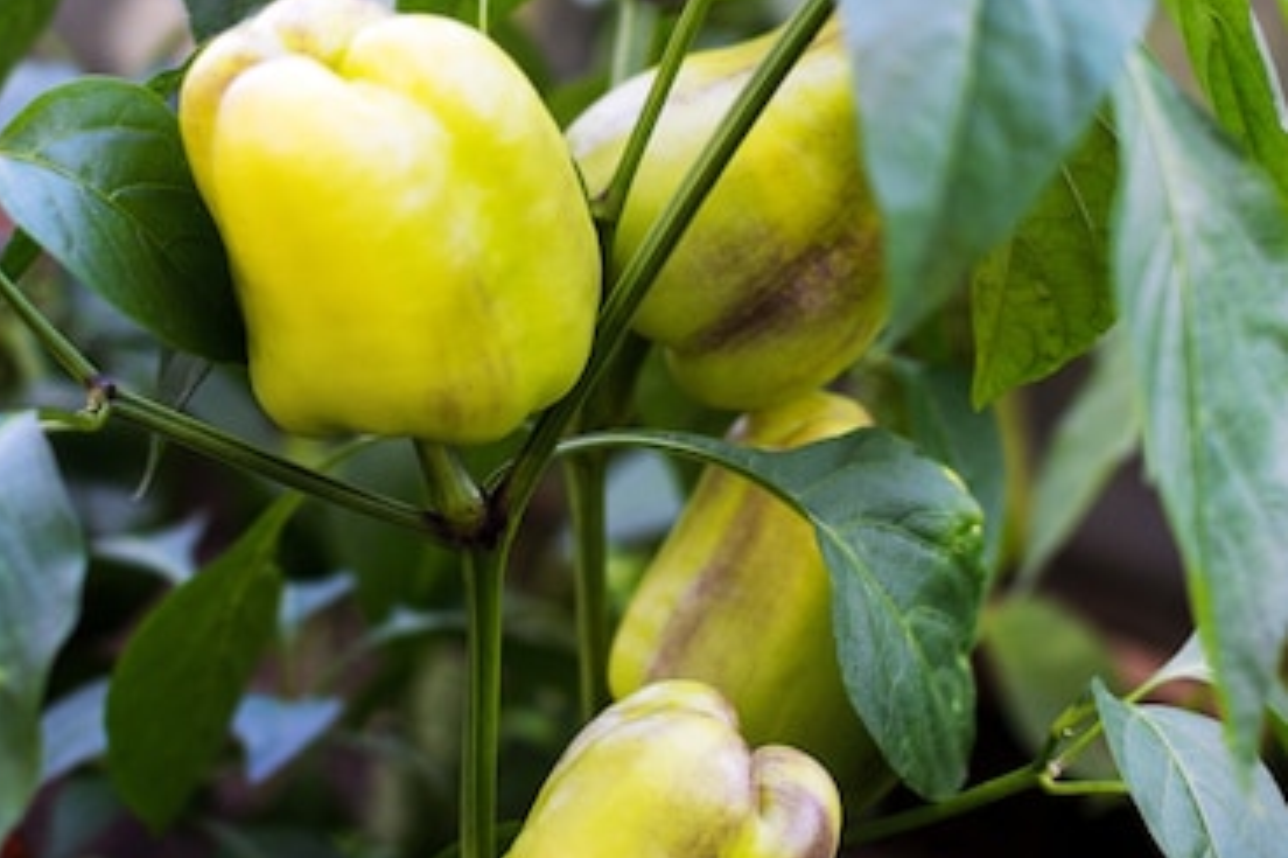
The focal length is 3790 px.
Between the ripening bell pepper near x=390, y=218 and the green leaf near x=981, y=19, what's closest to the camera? green leaf
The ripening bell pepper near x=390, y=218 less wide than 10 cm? yes
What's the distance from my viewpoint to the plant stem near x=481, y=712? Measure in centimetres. 80.0
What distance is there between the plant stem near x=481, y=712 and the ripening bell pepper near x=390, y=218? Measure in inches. 5.1
